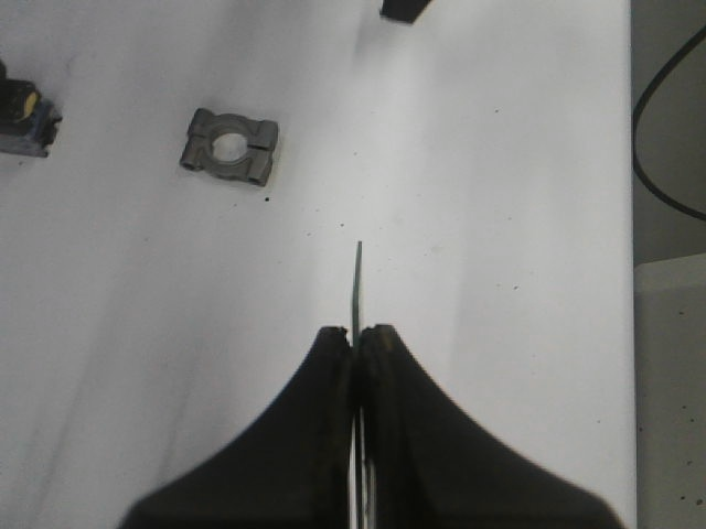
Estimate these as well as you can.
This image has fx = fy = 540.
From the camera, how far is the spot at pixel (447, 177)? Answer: 326 mm.
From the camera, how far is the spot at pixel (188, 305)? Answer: 300 mm.
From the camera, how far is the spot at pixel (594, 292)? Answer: 299 mm.
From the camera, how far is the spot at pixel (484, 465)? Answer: 65 mm.
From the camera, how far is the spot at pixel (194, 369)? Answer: 288 mm.
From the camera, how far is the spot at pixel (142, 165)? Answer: 332 mm.
